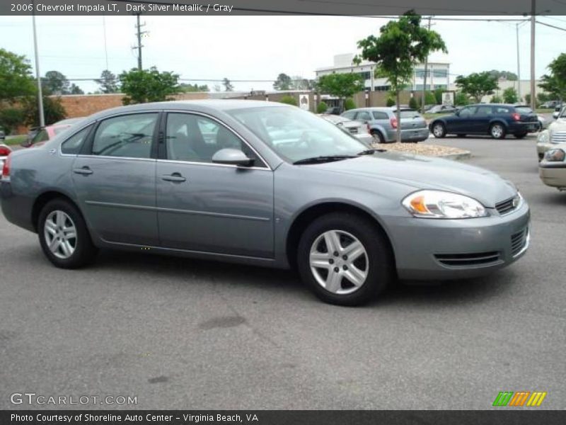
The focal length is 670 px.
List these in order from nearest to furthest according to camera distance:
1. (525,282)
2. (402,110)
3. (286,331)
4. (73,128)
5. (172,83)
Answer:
(286,331) → (525,282) → (73,128) → (402,110) → (172,83)

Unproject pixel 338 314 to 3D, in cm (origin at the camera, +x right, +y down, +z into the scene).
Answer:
(41, 75, 489)

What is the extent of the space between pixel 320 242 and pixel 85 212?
2.44m

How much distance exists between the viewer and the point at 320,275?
513 cm

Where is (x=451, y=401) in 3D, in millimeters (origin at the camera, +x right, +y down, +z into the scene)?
(869, 975, 3441)

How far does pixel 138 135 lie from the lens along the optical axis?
611cm

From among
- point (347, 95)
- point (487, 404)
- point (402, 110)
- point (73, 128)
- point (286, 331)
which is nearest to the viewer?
point (487, 404)

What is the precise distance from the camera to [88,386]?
150 inches

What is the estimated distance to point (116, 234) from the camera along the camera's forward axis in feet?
20.1

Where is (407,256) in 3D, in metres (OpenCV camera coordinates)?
(0.90, 0.32, 4.82)

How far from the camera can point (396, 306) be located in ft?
16.5

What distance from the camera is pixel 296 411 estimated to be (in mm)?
3414

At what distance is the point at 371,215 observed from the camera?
4922 mm

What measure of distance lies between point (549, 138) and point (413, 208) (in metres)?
8.63

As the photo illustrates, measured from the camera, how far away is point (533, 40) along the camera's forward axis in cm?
3606

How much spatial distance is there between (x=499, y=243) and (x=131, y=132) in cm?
340

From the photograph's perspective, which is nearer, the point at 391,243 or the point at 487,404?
the point at 487,404

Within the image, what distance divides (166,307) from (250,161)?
4.38 ft

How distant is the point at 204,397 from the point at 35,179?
3.84 metres

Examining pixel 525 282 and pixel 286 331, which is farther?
pixel 525 282

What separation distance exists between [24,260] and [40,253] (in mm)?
281

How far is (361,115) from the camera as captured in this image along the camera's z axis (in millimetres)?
24672

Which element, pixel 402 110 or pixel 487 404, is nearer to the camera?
pixel 487 404
